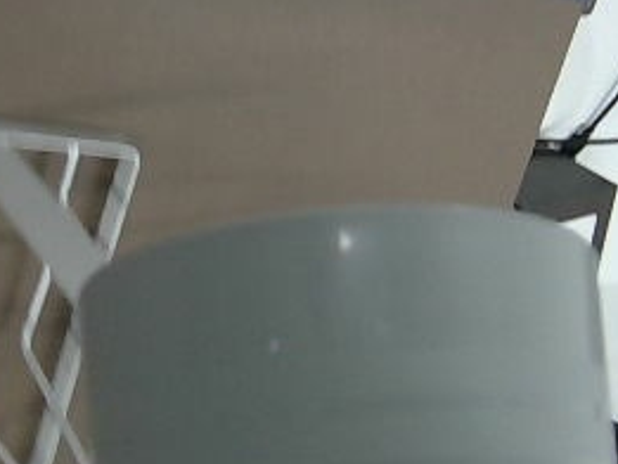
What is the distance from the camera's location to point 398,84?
1.649 ft

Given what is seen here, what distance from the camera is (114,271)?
0.121 m

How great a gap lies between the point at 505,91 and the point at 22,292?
253mm

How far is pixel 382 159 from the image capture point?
520 mm

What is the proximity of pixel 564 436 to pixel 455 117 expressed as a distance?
1.407 feet

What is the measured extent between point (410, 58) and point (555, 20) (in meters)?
0.087

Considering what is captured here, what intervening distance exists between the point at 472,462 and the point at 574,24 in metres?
0.473

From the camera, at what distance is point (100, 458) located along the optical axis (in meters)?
0.122

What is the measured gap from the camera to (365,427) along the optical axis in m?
0.103

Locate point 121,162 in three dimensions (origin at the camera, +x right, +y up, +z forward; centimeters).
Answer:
(-7.5, 2.8, 43.9)

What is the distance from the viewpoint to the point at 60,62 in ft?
1.330

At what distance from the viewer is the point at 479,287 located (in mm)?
108

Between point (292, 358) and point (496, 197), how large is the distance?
19.02 inches

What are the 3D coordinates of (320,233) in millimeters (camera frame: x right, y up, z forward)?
(1, 0, 106)

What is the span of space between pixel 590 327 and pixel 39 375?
349 millimetres

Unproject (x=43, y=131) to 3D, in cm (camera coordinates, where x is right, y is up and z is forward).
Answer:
(-10.1, 3.8, 41.3)

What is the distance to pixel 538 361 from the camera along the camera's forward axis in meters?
0.111

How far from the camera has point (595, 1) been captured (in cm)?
67.1
